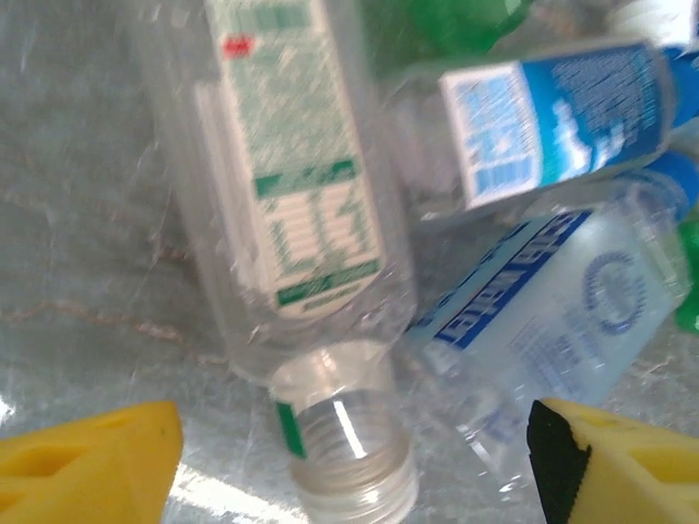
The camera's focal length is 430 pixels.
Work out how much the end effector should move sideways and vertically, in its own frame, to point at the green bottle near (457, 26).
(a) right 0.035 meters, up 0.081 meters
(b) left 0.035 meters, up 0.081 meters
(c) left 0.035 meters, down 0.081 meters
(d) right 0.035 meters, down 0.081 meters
(a) right 0.035 meters, up 0.081 meters
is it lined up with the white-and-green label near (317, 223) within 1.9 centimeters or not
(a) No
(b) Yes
(a) No
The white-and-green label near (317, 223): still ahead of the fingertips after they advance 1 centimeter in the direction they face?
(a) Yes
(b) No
(a) Yes
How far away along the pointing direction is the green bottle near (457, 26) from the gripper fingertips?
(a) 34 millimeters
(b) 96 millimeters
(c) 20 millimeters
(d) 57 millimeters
(b) 96 millimeters
